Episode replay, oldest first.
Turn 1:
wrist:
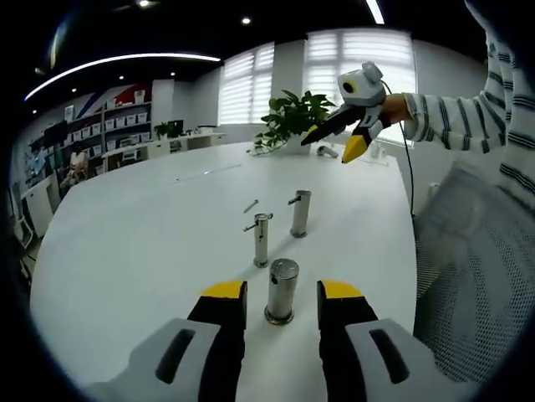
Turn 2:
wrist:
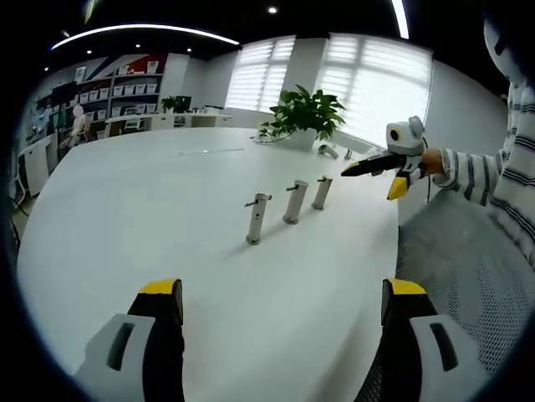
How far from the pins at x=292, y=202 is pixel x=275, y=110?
2.5 feet
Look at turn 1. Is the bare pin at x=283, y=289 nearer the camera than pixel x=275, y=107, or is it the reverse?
The bare pin at x=283, y=289
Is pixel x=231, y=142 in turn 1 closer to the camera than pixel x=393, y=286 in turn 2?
No
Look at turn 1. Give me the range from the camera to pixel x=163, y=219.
0.9 feet
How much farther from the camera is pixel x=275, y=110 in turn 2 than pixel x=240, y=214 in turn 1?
1.8 feet
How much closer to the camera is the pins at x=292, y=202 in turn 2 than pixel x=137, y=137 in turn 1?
10.3 feet
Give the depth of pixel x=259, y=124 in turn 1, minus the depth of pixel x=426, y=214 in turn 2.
9.3 feet
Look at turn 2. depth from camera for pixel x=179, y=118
11.2 feet
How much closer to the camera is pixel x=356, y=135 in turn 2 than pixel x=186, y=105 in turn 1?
7.2 feet
